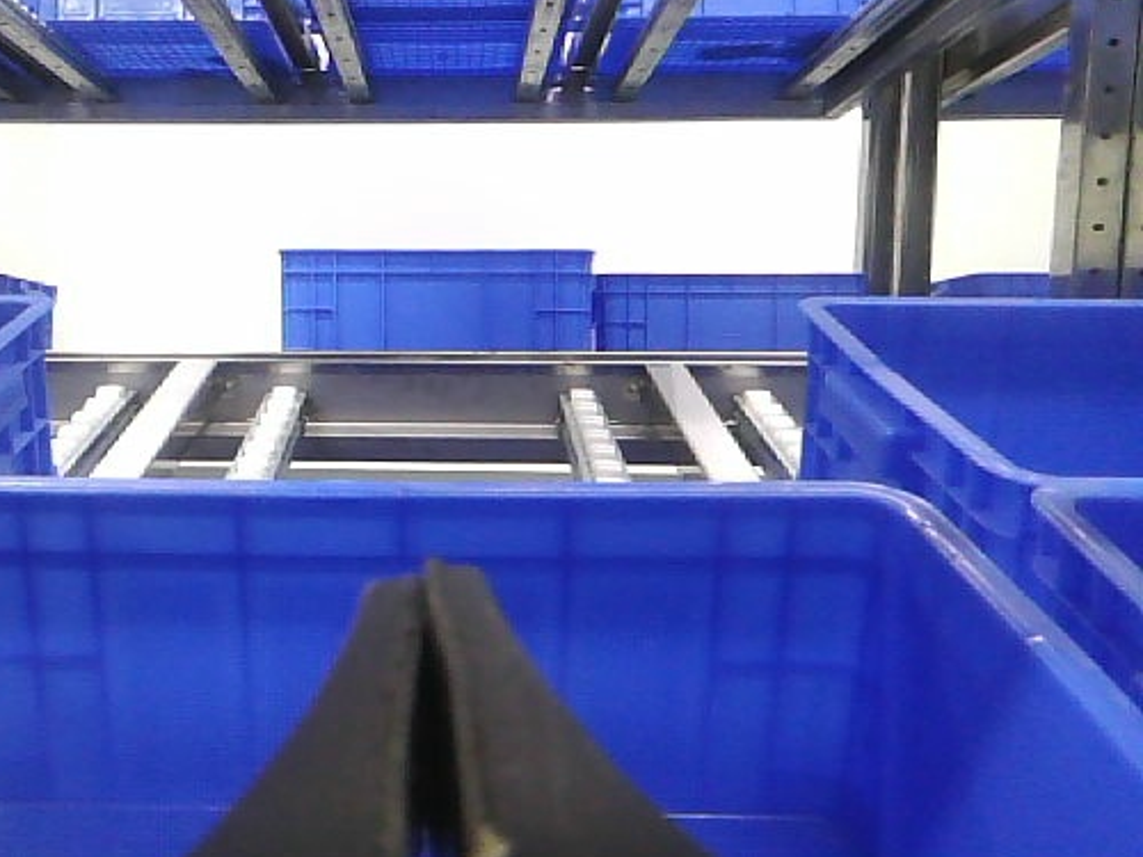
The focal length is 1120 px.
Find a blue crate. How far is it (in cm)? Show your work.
Position in the image: (348, 298)
Edge pixels: (284, 299), (590, 301)
Size in the image = sqrt((590 - 284)^2 + (301 - 299)^2) = 306 px
Real size ≈ 36.5 cm
Depth = focal length * real size / size in the image = 1120 * 36.5 / 306 = 133.6 cm
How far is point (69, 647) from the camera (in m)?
0.484
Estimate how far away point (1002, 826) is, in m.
0.361
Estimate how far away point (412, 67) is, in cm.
171.2
